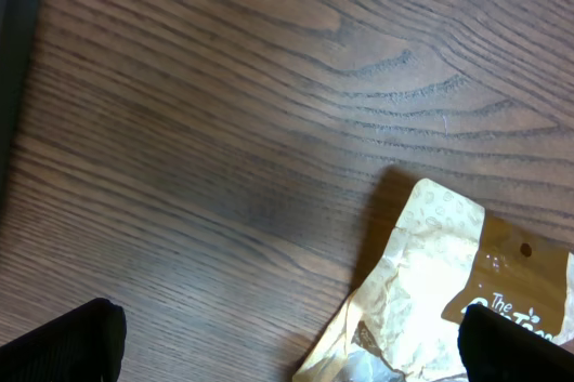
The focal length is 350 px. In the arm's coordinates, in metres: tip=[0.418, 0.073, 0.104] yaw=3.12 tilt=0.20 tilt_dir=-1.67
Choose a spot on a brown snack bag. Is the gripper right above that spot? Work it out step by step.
Brown snack bag: at (461, 260)
Spot straight below the gripper: (283, 205)
Error right in the picture ≈ 0.087 m
Error up in the picture ≈ -0.017 m
Picture right, in the arm's axes = (cos(yaw), sin(yaw)) = (cos(3.12), sin(3.12)) = (-1.000, 0.022)
Picture up, in the arm's axes = (-sin(yaw), cos(yaw)) = (-0.022, -1.000)
Move = error right × picture right + error up × picture up = 0.087 × (-1.000, 0.022) + (-0.017) × (-0.022, -1.000) = (-0.087, 0.019) m
New position = tip + move = (0.418, 0.073) + (-0.087, 0.019) = (0.331, 0.092) m
Length of the move = √((-0.087)² + 0.019²) = 0.089 m
Lined up (within 0.02 m)? 0.089 ≥ 0.02, so no
